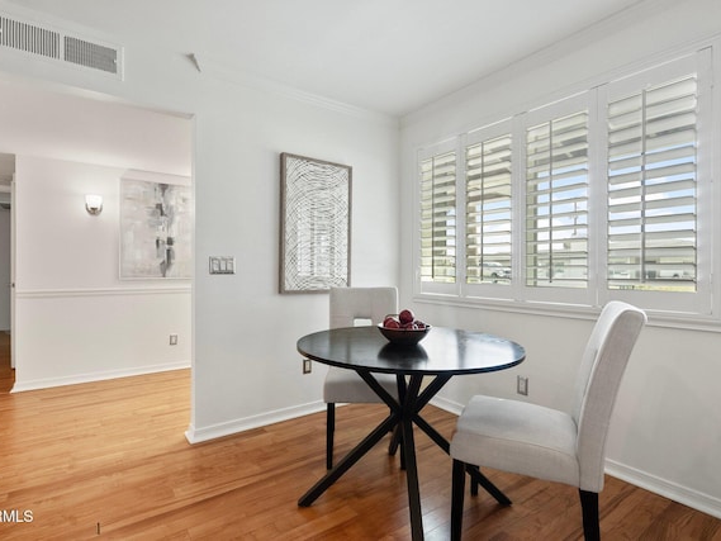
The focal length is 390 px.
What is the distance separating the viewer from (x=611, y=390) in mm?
1376

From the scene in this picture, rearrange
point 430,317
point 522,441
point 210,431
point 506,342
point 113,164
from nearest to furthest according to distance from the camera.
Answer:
point 522,441, point 506,342, point 210,431, point 430,317, point 113,164

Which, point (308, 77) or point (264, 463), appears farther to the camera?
point (308, 77)

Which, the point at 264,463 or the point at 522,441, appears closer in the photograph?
the point at 522,441

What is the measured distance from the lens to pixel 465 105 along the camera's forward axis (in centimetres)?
301

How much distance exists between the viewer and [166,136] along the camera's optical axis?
3365 millimetres

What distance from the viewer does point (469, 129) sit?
117 inches

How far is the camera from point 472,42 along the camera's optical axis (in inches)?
93.9

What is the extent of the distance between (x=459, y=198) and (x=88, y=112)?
2.90 m

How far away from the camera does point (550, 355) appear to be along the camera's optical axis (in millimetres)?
2491

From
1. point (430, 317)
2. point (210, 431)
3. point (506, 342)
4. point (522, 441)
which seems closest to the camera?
point (522, 441)

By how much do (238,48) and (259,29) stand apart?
0.26 metres

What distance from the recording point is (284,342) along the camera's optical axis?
296cm

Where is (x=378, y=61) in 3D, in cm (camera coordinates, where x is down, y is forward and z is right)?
(-139, 260, 12)

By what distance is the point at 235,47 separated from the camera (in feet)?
7.90

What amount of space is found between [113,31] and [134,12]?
0.26 m

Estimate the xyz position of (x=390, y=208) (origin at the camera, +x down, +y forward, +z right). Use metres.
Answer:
(-0.57, 3.59, 0.28)

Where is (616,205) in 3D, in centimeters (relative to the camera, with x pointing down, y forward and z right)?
(-35, 216, 139)

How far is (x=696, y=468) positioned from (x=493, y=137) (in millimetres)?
2186

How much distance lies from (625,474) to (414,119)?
2919 mm

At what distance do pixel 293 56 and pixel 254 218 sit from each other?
1108mm

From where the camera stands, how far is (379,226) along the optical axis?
3514 mm

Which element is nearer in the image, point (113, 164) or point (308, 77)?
point (308, 77)
